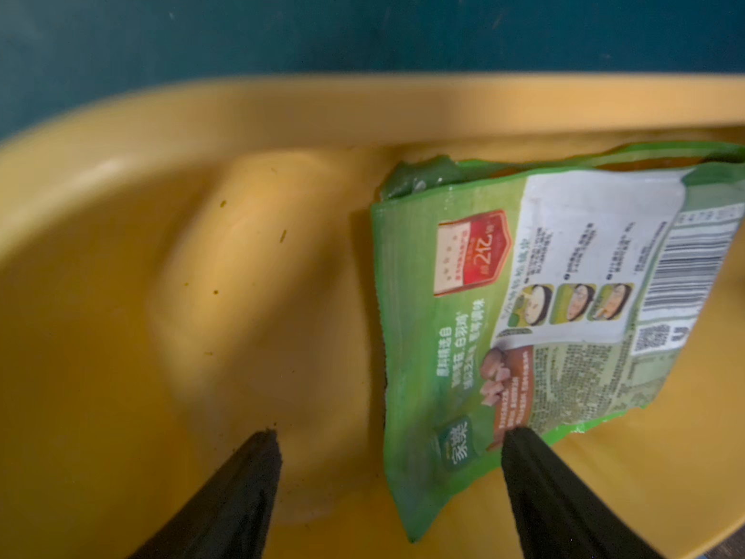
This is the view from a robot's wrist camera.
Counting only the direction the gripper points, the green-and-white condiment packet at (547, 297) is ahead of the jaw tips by 4.6 centimeters.
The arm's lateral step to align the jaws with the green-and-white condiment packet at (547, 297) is 6.2 centimeters right.
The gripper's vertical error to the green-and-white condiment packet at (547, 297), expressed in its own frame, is 2.3 centimeters up.
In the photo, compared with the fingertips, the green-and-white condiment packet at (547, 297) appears higher.
